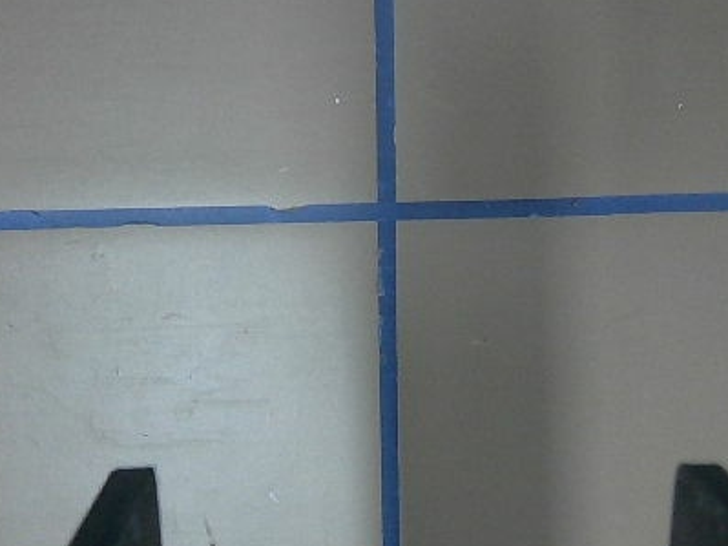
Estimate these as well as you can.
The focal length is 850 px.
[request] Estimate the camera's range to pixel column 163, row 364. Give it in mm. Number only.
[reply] 472
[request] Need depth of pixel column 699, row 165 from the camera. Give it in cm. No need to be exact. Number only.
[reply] 46
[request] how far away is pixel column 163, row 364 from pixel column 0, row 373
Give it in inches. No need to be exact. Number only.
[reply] 4
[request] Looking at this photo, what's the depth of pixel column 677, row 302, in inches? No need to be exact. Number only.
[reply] 18
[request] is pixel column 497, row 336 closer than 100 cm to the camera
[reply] Yes.
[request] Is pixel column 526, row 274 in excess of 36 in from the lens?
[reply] No.
